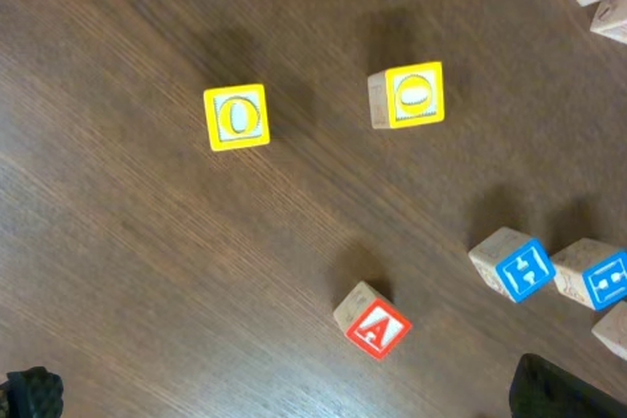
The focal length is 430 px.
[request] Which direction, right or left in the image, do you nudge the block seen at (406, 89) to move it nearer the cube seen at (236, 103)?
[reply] left
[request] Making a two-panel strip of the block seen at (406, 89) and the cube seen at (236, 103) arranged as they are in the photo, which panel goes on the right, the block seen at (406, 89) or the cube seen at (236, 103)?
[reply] the block
